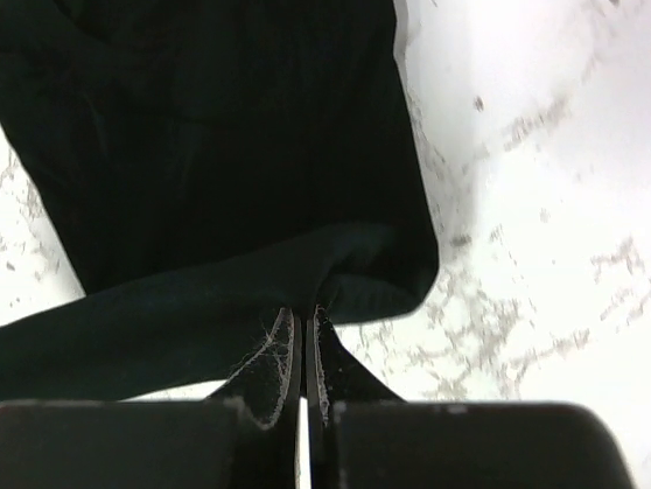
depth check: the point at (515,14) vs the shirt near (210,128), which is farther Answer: the shirt near (210,128)
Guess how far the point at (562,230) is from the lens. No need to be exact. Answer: 28 cm
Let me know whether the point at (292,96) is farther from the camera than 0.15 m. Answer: yes
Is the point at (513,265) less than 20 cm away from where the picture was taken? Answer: no
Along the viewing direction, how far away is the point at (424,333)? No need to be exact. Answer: 32 cm
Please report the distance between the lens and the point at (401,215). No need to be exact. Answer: 29 cm
